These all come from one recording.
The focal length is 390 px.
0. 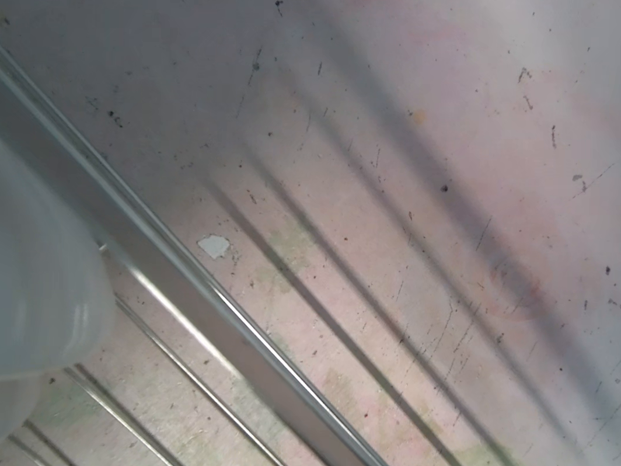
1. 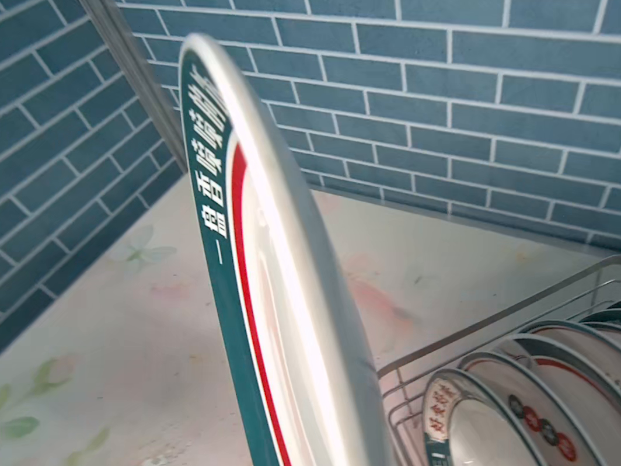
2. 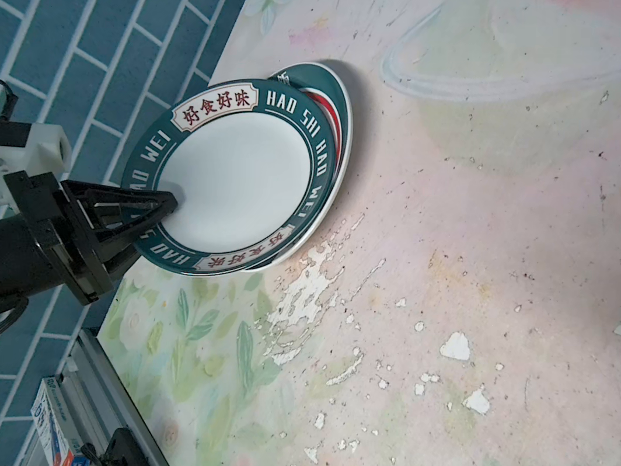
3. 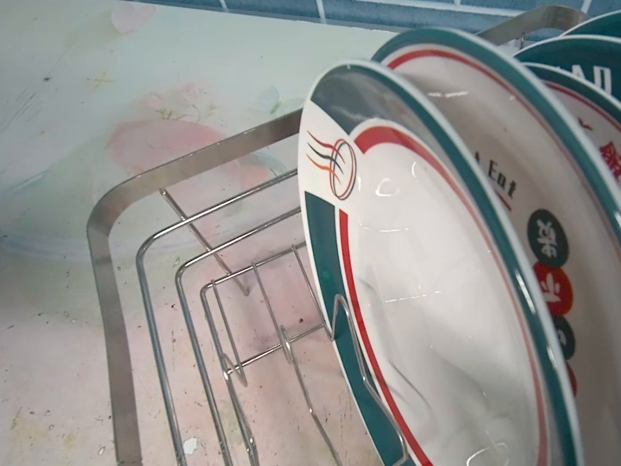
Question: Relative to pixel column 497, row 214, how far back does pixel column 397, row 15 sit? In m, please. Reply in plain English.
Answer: About 0.372 m further away.

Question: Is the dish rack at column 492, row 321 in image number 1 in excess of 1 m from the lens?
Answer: No

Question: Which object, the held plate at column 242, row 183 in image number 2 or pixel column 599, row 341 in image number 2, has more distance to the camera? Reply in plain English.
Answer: I think the held plate at column 242, row 183 in image number 2.

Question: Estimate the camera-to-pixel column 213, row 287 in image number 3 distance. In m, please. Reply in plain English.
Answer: About 0.328 m.

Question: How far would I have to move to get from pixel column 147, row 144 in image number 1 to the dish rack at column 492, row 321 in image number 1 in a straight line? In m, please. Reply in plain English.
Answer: roughly 0.712 m

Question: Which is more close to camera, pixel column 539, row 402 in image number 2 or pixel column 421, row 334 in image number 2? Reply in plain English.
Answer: Closer: pixel column 539, row 402 in image number 2

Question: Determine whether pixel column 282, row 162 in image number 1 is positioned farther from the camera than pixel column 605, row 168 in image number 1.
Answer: No

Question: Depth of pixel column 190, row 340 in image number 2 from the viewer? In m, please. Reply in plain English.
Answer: 0.454 m or so.

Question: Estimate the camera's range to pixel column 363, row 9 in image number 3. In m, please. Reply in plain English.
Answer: 0.462 m, roughly.

